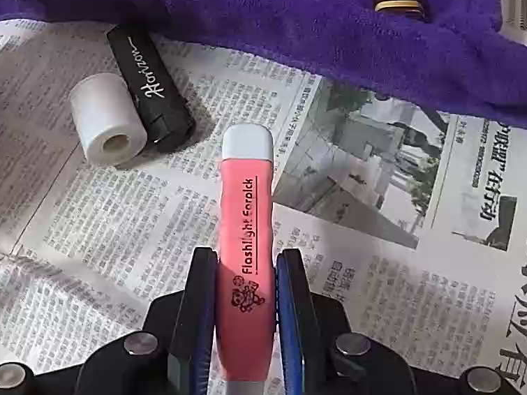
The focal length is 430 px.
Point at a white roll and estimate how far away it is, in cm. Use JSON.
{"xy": [107, 126], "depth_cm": 16.8}
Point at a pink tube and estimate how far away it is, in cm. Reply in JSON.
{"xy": [243, 299], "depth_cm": 10.8}
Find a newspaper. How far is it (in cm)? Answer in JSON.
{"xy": [465, 243], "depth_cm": 14.6}
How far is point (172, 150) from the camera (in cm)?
18.8
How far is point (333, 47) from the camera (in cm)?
17.0
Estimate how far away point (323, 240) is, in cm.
15.8
